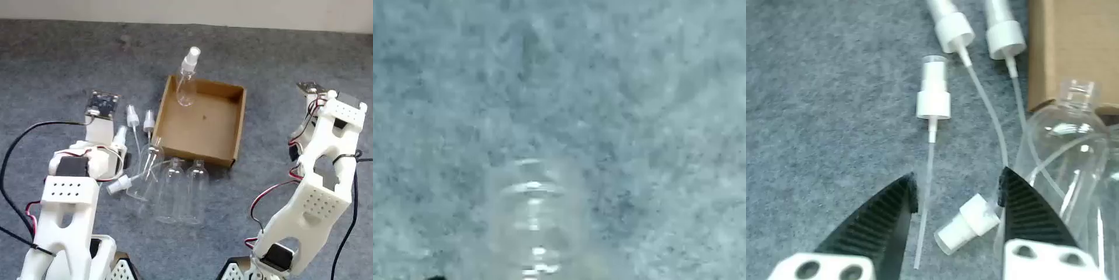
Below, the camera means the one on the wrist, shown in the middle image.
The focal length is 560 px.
- the point at (420, 81) z-depth (mm): 117
- true distance the point at (420, 81) to the point at (663, 91) (mm): 50
- the point at (486, 266) distance to camera (mm): 125
- camera-to-point at (530, 149) distance (mm): 122
- the point at (594, 52) depth (from camera) (mm): 114
- 3D dist the point at (629, 151) to the point at (594, 52) (mm): 23
